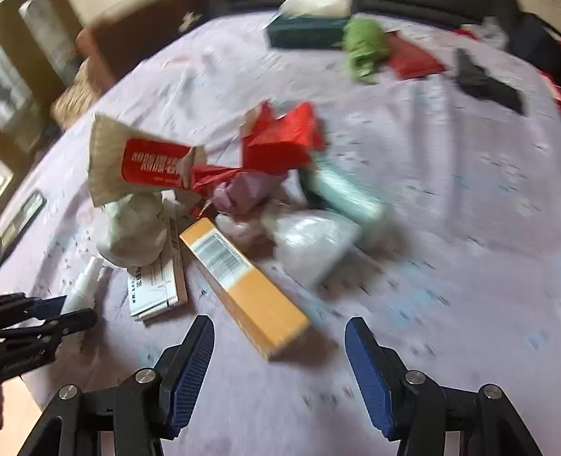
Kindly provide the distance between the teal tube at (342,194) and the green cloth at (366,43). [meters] 0.300 m
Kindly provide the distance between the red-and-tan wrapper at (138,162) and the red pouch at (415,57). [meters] 0.395 m
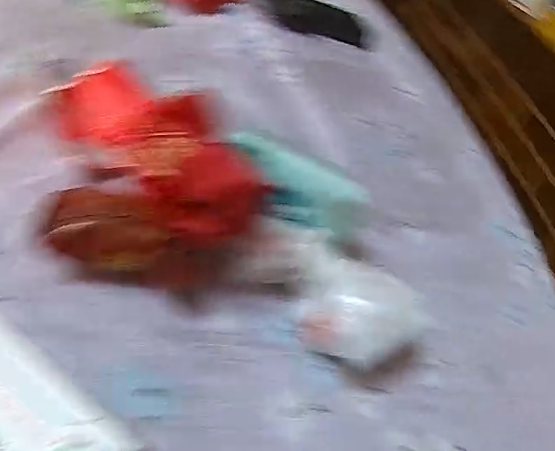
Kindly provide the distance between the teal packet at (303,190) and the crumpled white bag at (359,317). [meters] 0.064 m
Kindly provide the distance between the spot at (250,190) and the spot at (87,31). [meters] 0.240 m
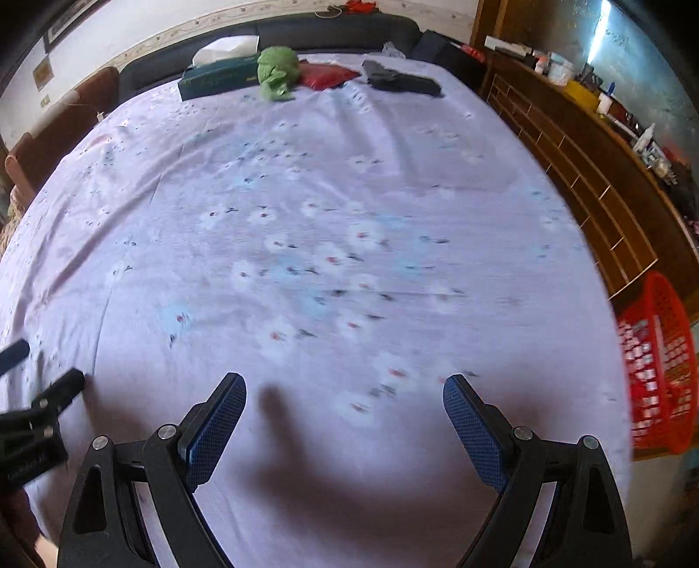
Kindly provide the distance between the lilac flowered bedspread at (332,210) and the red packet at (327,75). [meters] 0.300 m
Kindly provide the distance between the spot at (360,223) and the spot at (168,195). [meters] 0.177 m
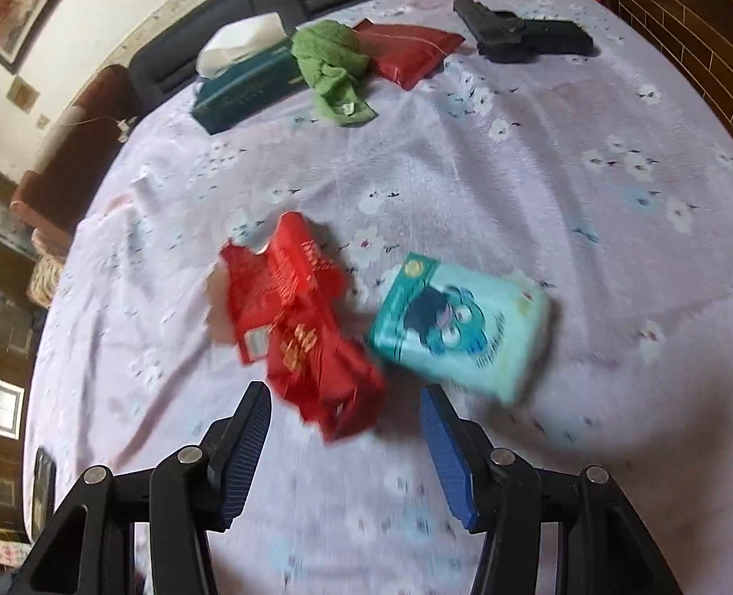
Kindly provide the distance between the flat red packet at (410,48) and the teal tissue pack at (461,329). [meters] 0.269 m
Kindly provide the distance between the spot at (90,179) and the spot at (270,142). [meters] 1.569 m
